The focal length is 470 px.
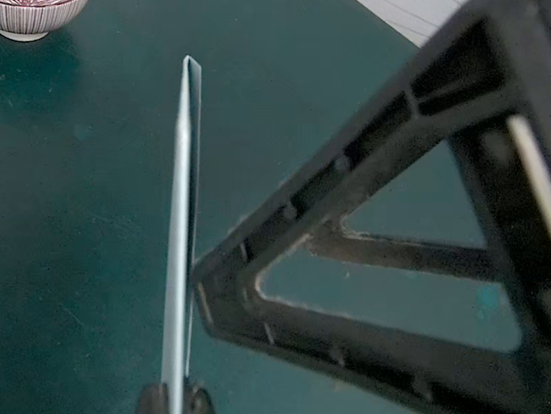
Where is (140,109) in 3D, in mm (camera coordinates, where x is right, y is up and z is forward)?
(-105, 71, 344)

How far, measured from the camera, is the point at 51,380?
0.233 meters

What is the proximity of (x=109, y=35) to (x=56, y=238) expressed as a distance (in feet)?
0.606

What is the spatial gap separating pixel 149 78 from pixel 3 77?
112mm

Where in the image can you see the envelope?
(182, 217)

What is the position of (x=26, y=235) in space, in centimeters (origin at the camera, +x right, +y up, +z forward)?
(-14.9, -1.6, 26.1)

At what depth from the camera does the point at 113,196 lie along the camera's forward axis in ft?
0.977

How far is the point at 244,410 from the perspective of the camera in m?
0.273

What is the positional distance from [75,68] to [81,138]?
66mm

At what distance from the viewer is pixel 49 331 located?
24.3 centimetres

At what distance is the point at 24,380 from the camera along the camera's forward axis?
0.746ft

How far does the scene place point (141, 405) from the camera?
8.9cm

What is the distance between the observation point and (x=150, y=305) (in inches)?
10.85

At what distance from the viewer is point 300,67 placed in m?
0.448
